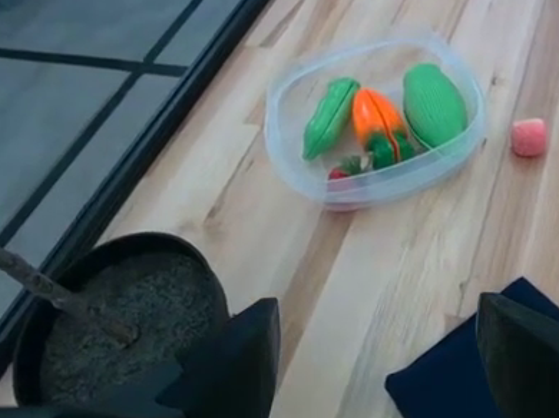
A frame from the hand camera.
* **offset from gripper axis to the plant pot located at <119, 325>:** 0.127 m left, 0.077 m down
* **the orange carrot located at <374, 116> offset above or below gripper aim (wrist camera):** 0.018 m up
